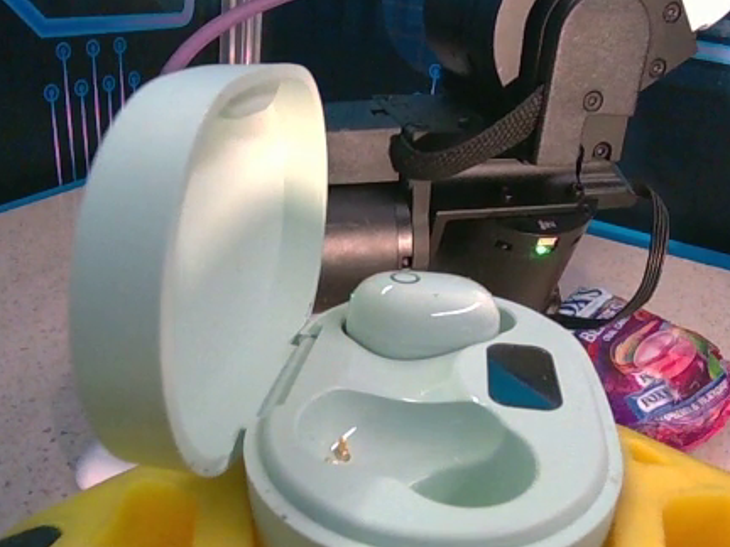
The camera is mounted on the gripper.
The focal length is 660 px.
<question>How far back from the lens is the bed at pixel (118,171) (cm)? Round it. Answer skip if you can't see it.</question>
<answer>skip</answer>
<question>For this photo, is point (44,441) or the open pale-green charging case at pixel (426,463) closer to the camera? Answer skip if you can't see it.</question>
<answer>The open pale-green charging case at pixel (426,463).</answer>
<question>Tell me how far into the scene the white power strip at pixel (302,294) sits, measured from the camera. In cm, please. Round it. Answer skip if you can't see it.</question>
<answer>skip</answer>
